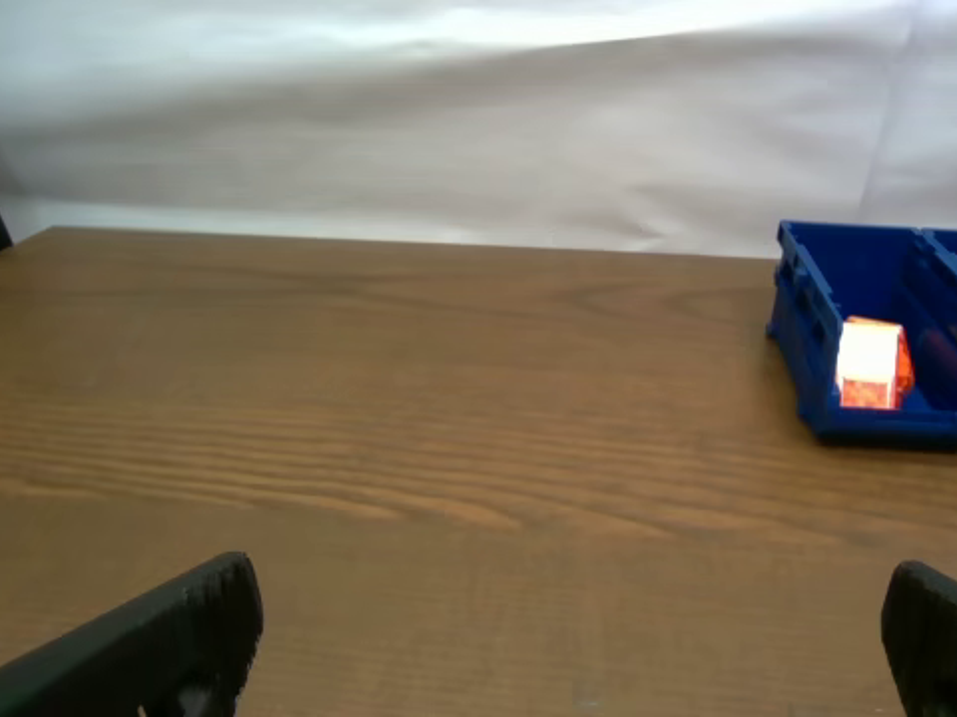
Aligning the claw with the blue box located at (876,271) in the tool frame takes 20.6 centimeters right and 7.7 centimeters down.
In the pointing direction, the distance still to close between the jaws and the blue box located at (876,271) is 39.0 centimeters.
